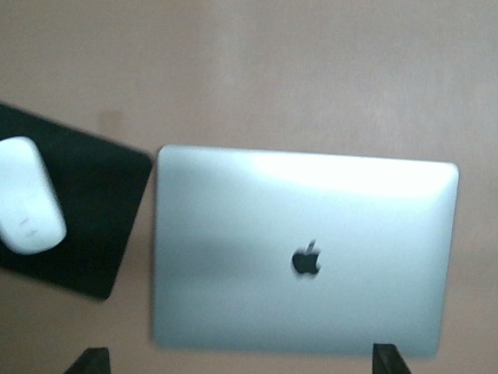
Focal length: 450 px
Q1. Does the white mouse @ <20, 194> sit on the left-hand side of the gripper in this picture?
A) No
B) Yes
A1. B) Yes

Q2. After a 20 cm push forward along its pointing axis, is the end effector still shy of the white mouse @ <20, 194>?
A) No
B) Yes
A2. B) Yes

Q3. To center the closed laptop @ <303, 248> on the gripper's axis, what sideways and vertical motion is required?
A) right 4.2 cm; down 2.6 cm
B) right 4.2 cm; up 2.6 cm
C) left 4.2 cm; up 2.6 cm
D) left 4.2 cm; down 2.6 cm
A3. A) right 4.2 cm; down 2.6 cm

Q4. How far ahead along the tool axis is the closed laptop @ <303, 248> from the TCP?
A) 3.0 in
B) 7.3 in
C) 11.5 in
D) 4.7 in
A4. C) 11.5 in

